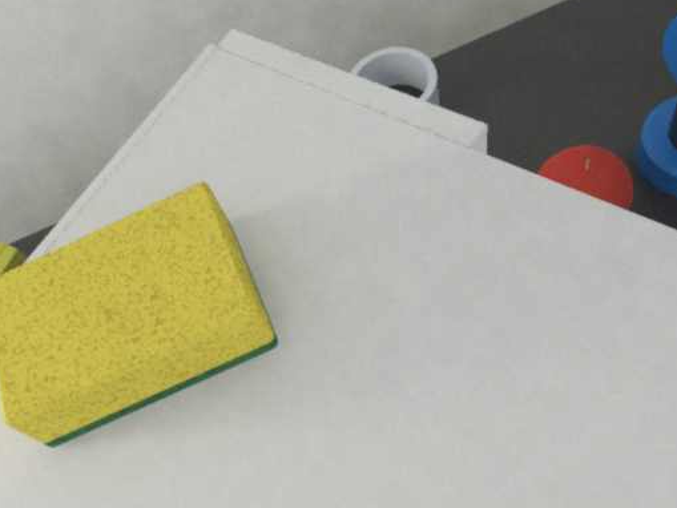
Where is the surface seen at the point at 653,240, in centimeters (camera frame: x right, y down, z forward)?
(12.1, -0.5, 29.7)

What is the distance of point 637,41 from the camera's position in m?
0.796

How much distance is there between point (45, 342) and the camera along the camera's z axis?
0.281 m

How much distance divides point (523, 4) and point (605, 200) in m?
0.544

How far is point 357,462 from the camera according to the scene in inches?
10.75

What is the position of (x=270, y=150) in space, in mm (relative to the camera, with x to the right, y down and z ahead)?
(-33, -49, 353)

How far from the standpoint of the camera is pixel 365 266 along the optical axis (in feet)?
1.028

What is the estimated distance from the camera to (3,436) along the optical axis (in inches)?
11.92

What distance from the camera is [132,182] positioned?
35.9cm

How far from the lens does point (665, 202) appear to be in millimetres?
702

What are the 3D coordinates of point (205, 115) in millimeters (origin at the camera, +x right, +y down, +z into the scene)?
(-67, -70, 371)

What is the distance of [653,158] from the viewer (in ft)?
2.262

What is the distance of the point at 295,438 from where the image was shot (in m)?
0.281
